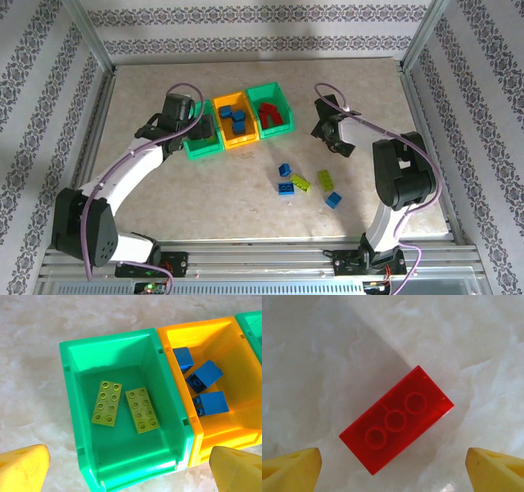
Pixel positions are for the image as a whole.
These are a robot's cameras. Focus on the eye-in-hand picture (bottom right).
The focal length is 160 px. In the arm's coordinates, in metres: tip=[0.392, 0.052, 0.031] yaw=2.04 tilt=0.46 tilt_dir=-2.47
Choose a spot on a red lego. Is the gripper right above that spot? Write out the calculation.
Red lego: pixel (396, 420)
Spot straight below the gripper: (394, 454)
Error right in the picture ~ 0.001 m
Error up in the picture ~ 0.021 m
Picture right, in the arm's axes = (cos(yaw), sin(yaw)) = (cos(2.04), sin(2.04)) = (-0.452, 0.892)
Picture up, in the arm's axes = (-sin(yaw), cos(yaw)) = (-0.892, -0.452)
Move = error right * picture right + error up * picture up = 0.001 * (-0.452, 0.892) + 0.021 * (-0.892, -0.452) = (-0.019, -0.009) m
Goal = tip + move = (0.392, 0.052) + (-0.019, -0.009) = (0.373, 0.043) m
Distance to move = sqrt((-0.019)**2 + (-0.009)**2) = 0.021 m
Lined up (within 0.02 m)? 0.021 >= 0.02, so no
